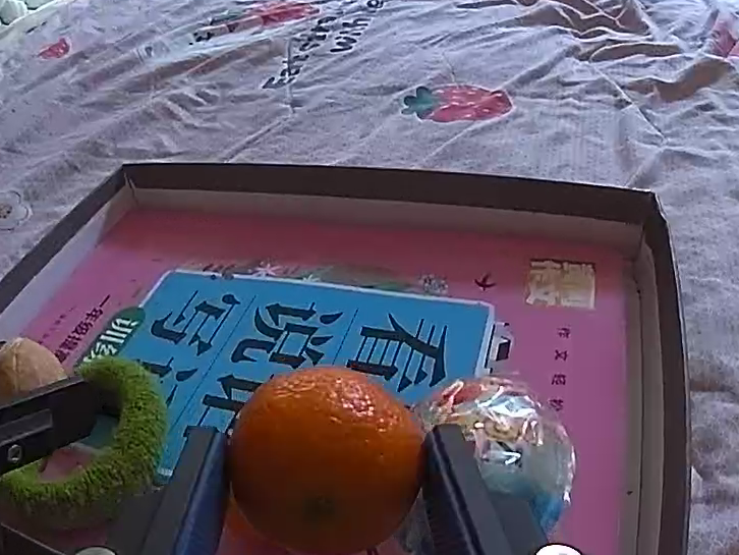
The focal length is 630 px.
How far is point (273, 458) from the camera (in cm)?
10.8
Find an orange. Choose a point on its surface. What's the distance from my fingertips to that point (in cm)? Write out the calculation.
Where the fingertips would meet: at (334, 455), depth: about 12.9 cm
Orange: at (326, 458), depth: about 10.7 cm
Forward = object depth - fingertip depth = 10.7 - 12.9 = -2.2 cm
Right of the fingertips: about -0.2 cm
Down from the fingertips: about -0.6 cm
Total distance = sqrt(forward^2 + right^2 + down^2) = sqrt((-2.2)^2 + (-0.2)^2 + (-0.6)^2) = 2.3 cm
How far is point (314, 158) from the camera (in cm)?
39.6
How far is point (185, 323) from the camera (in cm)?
29.1
